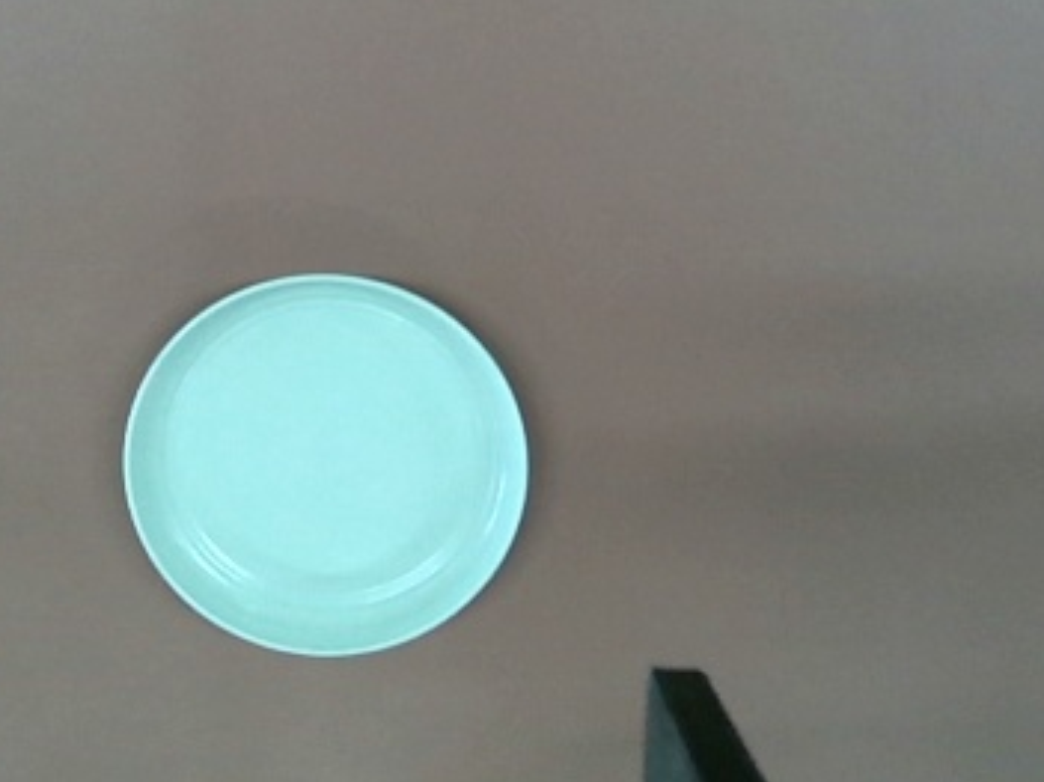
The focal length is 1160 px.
The blue plate measures 7.7 inches across.
The z-distance from the camera to the blue plate is 22.9 inches.
